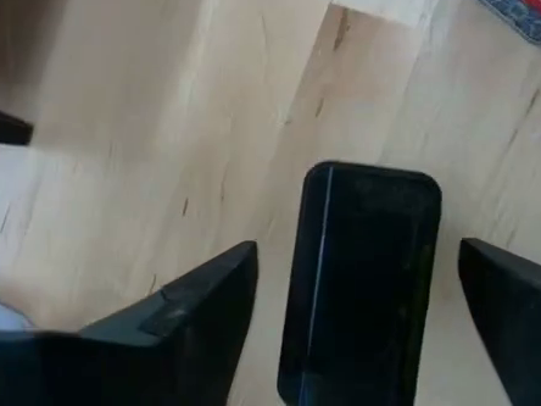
### Is the dark green square tin @ [371, 296] at a distance of less than 5 centimetres from the tips of the gripper fingers? (Y/N)
Y.

